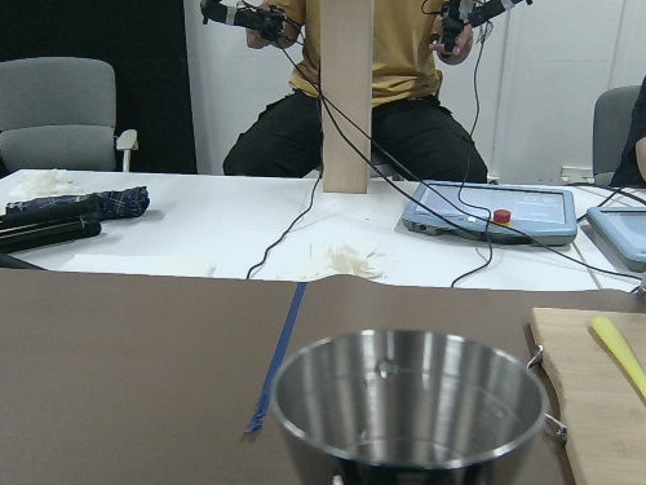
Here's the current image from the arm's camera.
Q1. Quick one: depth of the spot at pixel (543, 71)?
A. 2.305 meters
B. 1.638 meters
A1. A

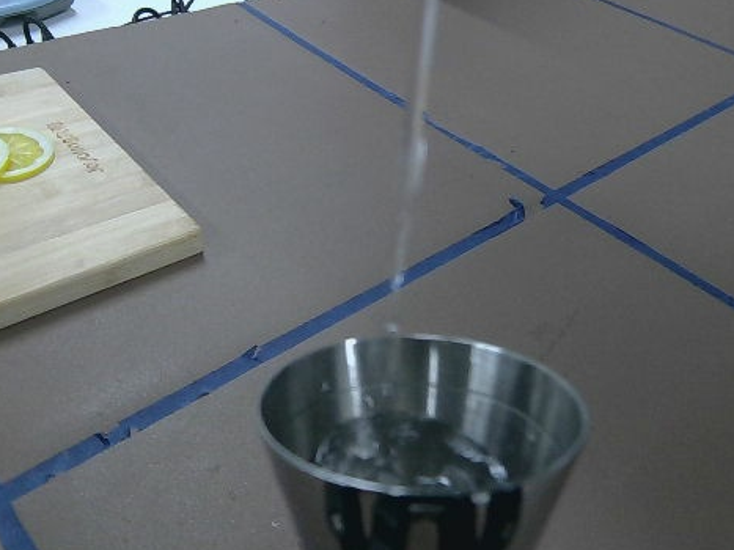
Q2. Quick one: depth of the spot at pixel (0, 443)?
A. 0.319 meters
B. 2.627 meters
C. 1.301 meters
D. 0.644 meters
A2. A

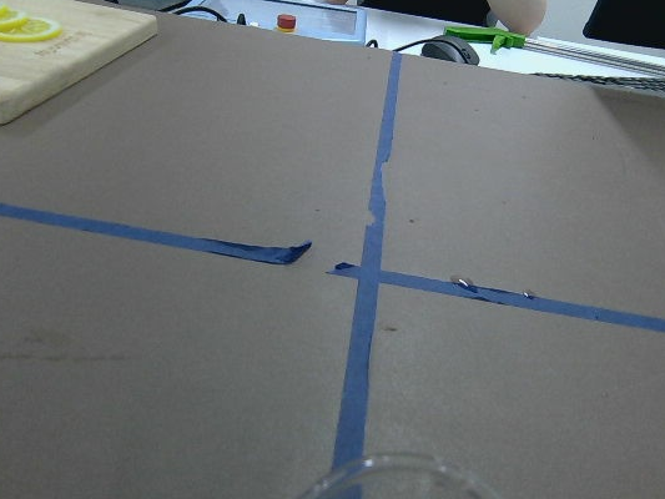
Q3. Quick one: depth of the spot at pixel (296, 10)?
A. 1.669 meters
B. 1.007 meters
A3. B

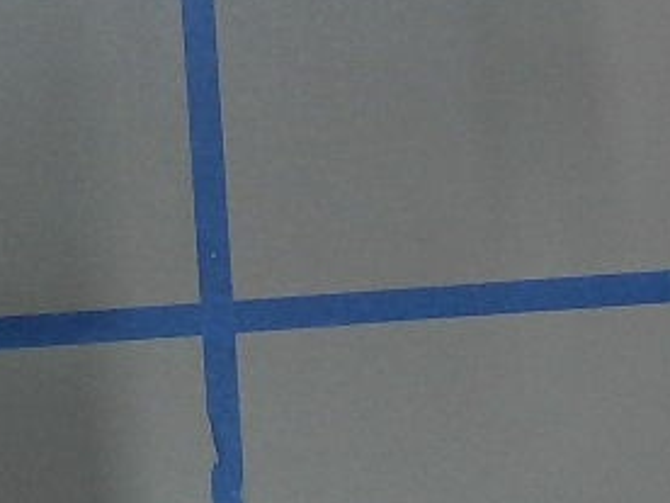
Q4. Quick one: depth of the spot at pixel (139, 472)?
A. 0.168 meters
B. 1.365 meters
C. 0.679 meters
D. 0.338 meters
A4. D

